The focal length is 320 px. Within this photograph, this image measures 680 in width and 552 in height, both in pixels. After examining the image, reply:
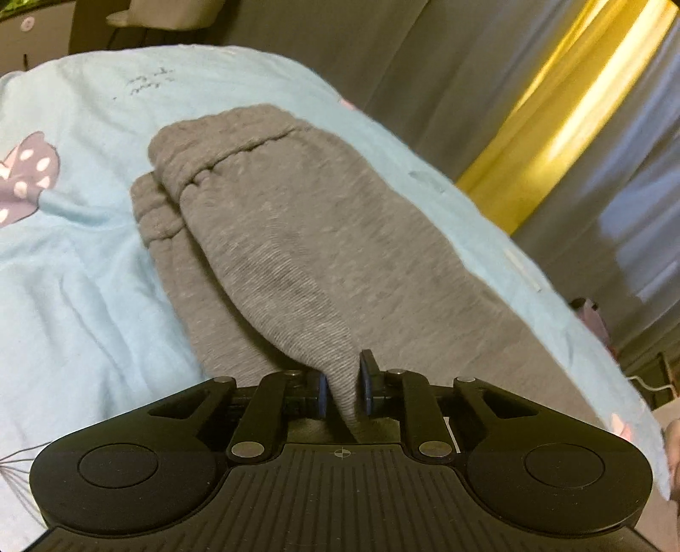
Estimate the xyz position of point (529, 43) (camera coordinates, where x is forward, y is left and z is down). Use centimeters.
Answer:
(66.2, -60.3, -77.6)

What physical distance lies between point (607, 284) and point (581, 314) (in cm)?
19.1

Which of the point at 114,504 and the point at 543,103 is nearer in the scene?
the point at 114,504

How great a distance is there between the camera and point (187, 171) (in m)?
0.146

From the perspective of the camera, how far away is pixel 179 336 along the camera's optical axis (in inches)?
5.45

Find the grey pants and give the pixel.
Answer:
(306, 237)

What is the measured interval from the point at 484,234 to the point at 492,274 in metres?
0.073

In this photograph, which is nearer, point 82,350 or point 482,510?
point 482,510

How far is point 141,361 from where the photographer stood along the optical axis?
0.416 ft

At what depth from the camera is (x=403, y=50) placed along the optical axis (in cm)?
83.7

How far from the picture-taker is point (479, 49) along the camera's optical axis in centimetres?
73.7

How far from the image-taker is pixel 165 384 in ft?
0.413

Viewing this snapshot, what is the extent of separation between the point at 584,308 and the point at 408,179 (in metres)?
1.166

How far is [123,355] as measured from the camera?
0.124 meters

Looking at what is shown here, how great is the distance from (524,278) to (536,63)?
34.97 inches

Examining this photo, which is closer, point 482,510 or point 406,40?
point 482,510

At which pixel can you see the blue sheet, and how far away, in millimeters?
[76, 271], 132 millimeters

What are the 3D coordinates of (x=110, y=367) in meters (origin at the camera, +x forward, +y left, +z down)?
(0.118, 0.111, 0.041)

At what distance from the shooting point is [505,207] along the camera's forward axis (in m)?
1.007
